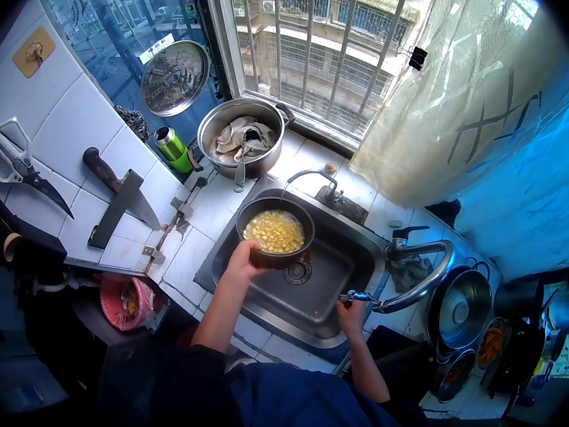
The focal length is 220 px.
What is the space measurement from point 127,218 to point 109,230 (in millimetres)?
60

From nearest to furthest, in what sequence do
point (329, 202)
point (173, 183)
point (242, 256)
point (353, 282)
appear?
point (242, 256)
point (173, 183)
point (329, 202)
point (353, 282)

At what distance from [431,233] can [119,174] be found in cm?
92.8

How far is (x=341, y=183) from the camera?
690 mm

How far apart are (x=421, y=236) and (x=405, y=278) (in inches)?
7.44

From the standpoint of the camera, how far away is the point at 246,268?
444mm

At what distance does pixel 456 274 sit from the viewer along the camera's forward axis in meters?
0.492

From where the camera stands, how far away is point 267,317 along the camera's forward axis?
57.5 centimetres

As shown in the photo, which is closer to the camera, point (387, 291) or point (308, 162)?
point (387, 291)

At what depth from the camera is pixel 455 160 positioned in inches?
13.45

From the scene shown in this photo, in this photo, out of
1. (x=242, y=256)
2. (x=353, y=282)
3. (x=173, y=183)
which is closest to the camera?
(x=242, y=256)

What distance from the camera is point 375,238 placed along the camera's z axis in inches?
25.13

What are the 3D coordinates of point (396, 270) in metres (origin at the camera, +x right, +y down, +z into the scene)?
(0.344, 0.174, 0.597)

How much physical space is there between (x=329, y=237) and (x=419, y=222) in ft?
1.145

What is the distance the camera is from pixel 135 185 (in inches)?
16.41

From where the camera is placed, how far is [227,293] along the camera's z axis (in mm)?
408

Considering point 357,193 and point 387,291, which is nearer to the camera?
point 387,291

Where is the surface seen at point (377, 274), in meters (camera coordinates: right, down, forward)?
(0.287, 0.187, 0.615)

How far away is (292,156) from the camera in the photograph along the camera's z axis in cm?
72.1

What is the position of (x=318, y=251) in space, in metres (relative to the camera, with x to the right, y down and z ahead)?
(0.129, 0.145, 0.827)

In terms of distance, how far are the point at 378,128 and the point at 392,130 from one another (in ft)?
0.106

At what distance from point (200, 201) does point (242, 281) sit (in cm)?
35.7

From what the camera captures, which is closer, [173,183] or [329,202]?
[173,183]
